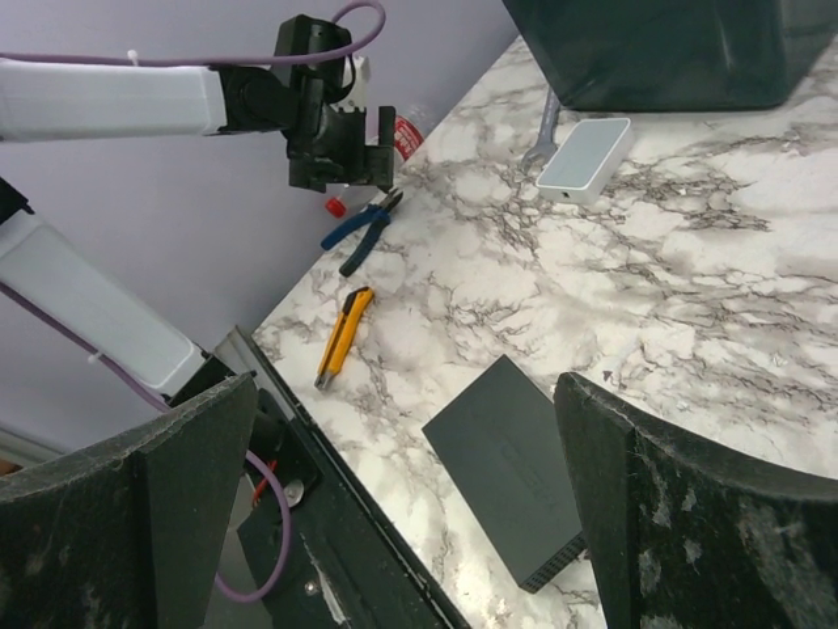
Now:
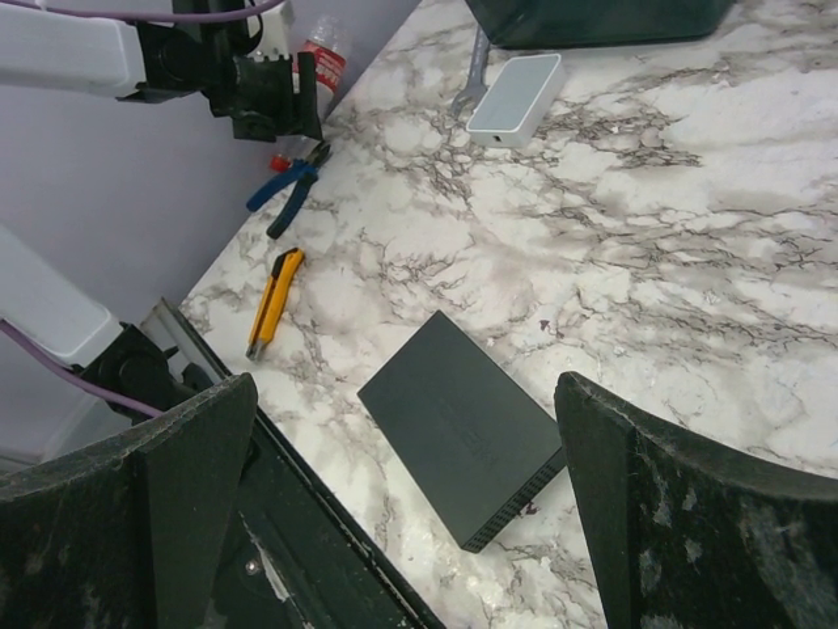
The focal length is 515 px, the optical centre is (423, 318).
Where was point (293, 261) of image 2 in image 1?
[363, 299]
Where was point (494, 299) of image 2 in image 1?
[558, 347]
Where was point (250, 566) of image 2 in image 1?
[309, 587]
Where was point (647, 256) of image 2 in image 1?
[712, 315]
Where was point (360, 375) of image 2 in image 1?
[424, 411]
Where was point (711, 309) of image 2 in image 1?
[778, 371]
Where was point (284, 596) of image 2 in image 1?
[341, 619]
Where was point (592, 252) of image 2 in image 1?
[657, 308]
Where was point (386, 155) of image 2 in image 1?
[457, 204]
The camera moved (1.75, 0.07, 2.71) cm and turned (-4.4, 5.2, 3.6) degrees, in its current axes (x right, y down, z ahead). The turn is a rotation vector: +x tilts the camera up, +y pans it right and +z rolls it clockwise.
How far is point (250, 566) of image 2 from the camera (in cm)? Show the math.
Same point in image 1: (309, 587)
Lens distortion: small
With the camera's turn undone = (309, 587) rotated by (4.4, -5.2, -3.6) degrees = (280, 552)
Parallax in x = 280 − 250 = 30 px
Pixels from centre = 280 − 423 = -143 px
Depth = (focal length × move right − pixels from centre × move ahead) / parallax = (515 × 1.75 − (-143) × 2.71) / 30 = (901.25 − (-387.53)) / 30 = 1288.78 / 30 = 43.0 cm
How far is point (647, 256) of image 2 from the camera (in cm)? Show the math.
Same point in image 1: (712, 315)
Lens distortion: small
With the camera's turn undone = (712, 315) rotated by (4.4, -5.2, -3.6) degrees = (653, 260)
Parallax in x = 653 − 647 = 6 px, too small to triangulate
Depth ≈ 37.6 cm
